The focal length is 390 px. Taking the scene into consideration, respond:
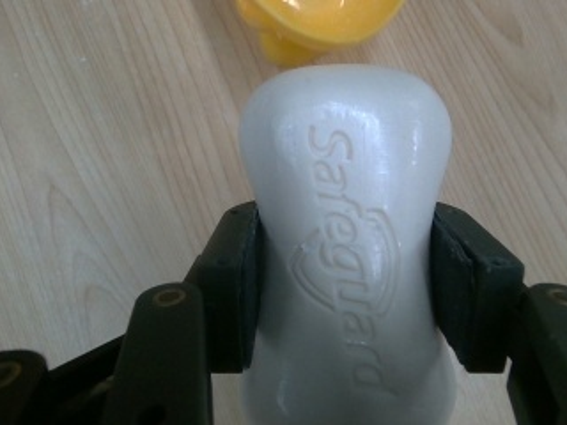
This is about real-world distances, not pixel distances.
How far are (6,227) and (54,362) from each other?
6.1 cm

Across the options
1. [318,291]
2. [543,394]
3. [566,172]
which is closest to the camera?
[543,394]

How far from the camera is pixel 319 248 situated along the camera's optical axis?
80mm

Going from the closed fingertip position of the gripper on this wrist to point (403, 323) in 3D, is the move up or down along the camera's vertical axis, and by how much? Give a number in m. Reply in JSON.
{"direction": "down", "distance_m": 0.017}

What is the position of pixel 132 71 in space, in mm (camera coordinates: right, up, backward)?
(-67, 63, -177)

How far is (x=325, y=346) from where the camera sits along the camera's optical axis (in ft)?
0.263

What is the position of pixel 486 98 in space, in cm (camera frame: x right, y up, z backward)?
(9.5, 5.3, -17.2)

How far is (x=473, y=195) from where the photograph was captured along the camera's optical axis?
0.555ft

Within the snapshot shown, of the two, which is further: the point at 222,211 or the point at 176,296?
the point at 222,211

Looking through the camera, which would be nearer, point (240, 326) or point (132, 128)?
point (240, 326)

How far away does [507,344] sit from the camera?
0.070m

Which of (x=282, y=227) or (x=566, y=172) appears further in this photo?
(x=566, y=172)

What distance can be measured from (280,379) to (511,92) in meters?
0.167

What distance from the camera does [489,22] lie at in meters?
0.175

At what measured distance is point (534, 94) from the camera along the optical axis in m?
0.172

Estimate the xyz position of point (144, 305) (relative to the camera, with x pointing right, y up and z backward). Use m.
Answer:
(-0.024, -0.016, -0.068)

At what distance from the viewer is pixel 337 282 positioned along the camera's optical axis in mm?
80

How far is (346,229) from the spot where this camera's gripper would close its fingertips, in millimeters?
32

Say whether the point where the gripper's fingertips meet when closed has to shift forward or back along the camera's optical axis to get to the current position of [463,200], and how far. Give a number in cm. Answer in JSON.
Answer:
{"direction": "forward", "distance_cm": 5.8}

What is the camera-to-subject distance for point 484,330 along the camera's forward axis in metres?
0.070

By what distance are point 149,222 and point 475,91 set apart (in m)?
0.159

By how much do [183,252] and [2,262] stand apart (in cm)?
7.6

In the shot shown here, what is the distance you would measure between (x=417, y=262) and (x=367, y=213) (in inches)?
0.65

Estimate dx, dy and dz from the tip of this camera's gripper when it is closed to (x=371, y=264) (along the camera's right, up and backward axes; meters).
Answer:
(0.001, -0.004, 0.032)

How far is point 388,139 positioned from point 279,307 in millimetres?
43

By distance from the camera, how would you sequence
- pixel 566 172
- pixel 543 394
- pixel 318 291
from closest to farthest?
pixel 543 394 → pixel 318 291 → pixel 566 172

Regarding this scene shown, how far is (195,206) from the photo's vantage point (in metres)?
0.172
